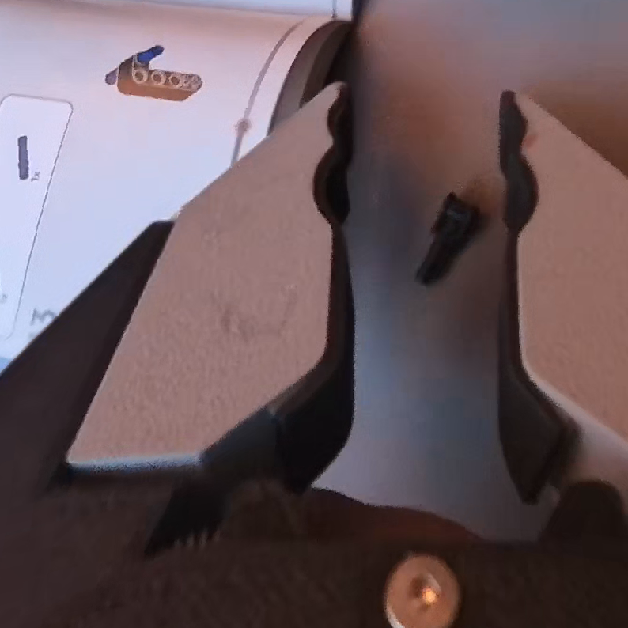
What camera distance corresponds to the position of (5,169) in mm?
160

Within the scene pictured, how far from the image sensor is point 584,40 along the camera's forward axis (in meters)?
0.153

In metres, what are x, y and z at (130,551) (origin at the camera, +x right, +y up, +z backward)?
(-0.015, -0.019, -0.067)

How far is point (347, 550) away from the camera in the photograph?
6.0 cm

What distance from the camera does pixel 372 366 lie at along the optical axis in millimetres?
165

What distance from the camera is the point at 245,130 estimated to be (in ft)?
0.463

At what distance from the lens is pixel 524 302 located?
0.079 m

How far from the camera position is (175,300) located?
87 millimetres

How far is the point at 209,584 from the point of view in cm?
6.0

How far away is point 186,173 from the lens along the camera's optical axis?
14.5 cm
